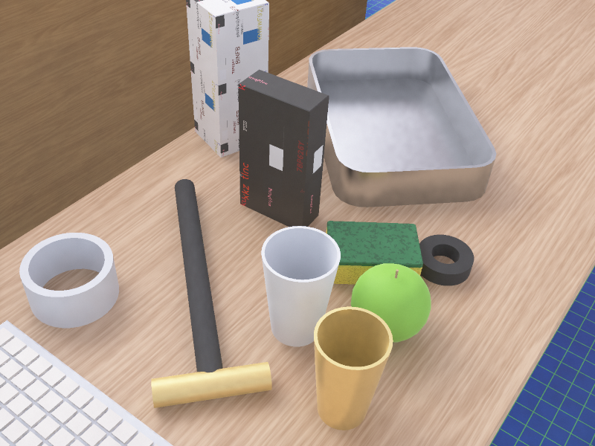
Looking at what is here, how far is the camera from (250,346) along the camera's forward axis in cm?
69.0

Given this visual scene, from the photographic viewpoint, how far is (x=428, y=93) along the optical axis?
1065 millimetres

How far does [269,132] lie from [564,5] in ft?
2.881

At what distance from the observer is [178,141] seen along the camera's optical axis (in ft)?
3.102

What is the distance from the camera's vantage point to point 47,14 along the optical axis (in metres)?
1.052

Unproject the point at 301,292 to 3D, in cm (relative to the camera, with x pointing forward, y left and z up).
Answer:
(62.2, -0.4, -6.4)

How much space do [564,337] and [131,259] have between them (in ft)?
4.975

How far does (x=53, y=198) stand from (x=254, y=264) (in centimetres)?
61.2

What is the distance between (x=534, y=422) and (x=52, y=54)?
140.9 centimetres

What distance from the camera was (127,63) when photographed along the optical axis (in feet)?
4.059

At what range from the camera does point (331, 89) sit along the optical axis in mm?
1060

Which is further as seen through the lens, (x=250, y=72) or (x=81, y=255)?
(x=250, y=72)

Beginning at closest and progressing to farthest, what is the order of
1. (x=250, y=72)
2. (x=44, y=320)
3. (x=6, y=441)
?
(x=6, y=441)
(x=44, y=320)
(x=250, y=72)

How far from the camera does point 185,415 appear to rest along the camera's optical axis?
24.72 inches

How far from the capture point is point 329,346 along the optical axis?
2.004ft

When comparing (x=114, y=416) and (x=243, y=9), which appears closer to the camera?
(x=114, y=416)

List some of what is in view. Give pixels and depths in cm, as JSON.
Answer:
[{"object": "bin", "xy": [399, 128], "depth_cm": 98.8}, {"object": "sponge", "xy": [373, 247], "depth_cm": 75.3}, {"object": "box", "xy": [281, 148], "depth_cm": 75.5}]

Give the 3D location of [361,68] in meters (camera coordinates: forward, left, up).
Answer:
(1.073, -0.101, 0.245)
